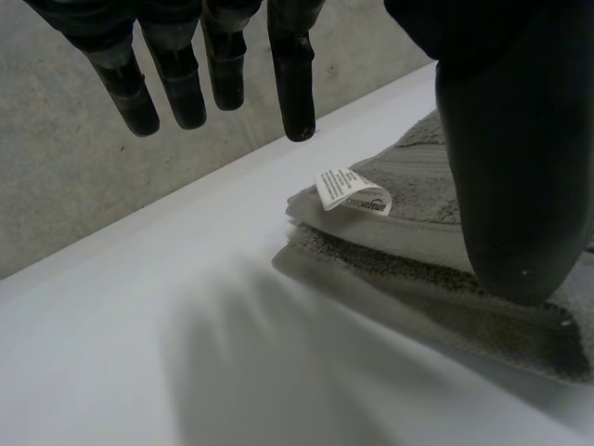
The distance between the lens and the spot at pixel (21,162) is 0.52 m.
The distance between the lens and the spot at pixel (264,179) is 0.52 m.
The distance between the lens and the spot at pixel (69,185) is 0.56 m.
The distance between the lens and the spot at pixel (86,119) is 0.55 m.
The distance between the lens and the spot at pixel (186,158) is 0.63 m.
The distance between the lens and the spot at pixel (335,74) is 0.73 m.
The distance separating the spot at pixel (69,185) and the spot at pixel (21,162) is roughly 0.07 m.
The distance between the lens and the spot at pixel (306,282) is 0.28 m.
